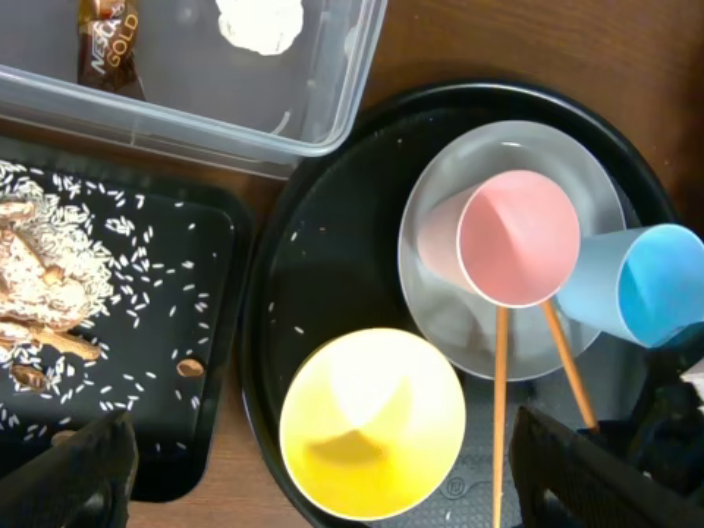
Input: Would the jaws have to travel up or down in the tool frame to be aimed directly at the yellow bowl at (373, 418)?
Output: Down
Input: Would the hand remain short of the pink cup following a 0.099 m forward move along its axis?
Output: Yes
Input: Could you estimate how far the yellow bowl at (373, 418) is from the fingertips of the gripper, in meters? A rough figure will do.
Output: 0.26 m
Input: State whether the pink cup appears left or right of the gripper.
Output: Right
